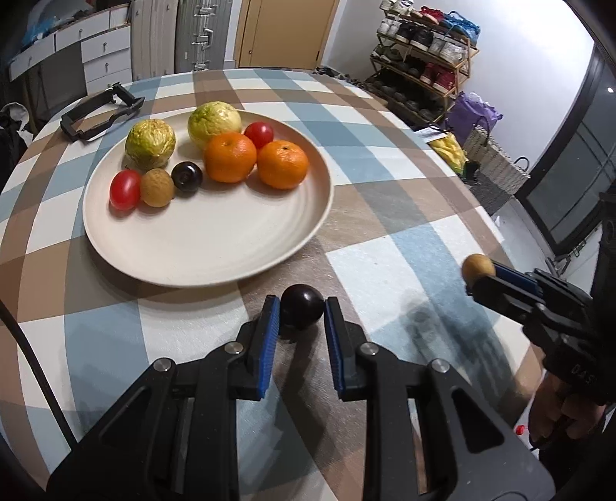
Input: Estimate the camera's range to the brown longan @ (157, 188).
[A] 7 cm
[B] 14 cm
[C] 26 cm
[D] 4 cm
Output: [B]
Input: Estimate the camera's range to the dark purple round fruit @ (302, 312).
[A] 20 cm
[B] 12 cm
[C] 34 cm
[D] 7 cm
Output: [B]
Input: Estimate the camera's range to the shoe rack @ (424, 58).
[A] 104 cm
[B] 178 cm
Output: [A]
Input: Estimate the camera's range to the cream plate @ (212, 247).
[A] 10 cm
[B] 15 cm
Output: [B]
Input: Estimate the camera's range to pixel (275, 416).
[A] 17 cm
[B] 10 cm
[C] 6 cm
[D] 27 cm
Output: [B]
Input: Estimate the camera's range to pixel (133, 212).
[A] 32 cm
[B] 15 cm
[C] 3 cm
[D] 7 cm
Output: [B]
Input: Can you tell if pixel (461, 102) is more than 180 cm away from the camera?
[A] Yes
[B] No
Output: [B]
